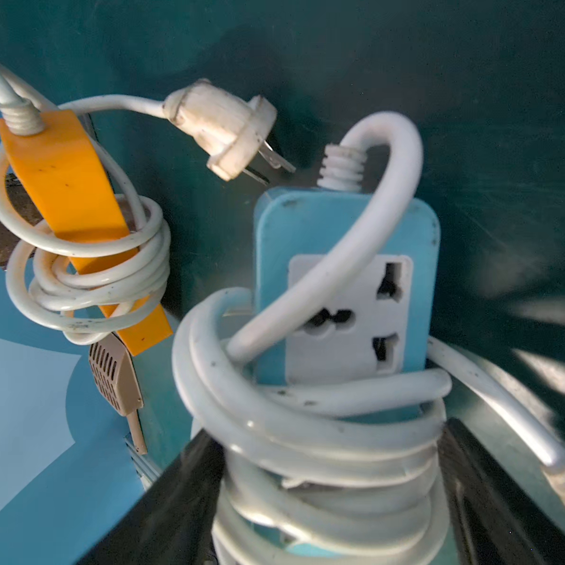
Where do I need to move, side to side and up and down, to be pointing at the plug at pixel 229,124 in mm? -> left 37 millimetres; up 79 millimetres
If we only count the gripper's forward direction, how far is the plug at pixel 229,124 from the fingertips in mm? -> 64 millimetres
